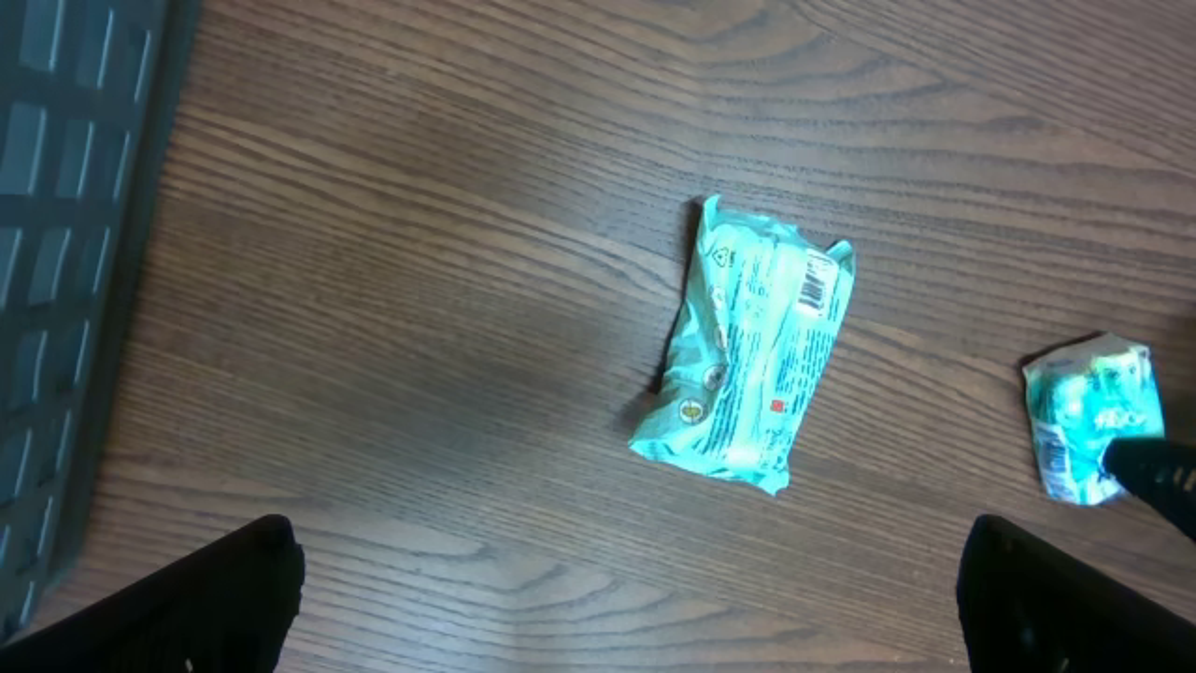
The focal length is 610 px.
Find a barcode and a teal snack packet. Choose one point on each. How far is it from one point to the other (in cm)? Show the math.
Barcode: pixel (819, 268), depth ≈ 27.4 cm
Teal snack packet: pixel (1094, 404), depth ≈ 29.1 cm
Offset in the image plane ≈ 15.4 cm
Depth offset = 29.1 - 27.4 = 1.7 cm
Distance = sqrt(offset in the image plane^2 + depth offset^2) = sqrt(15.4^2 + 1.7^2) = 15.5 cm
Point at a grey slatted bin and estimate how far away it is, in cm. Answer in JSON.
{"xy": [88, 68], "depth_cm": 18.9}
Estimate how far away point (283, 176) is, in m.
0.27
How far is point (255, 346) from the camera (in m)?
0.28
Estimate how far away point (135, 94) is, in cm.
21.6
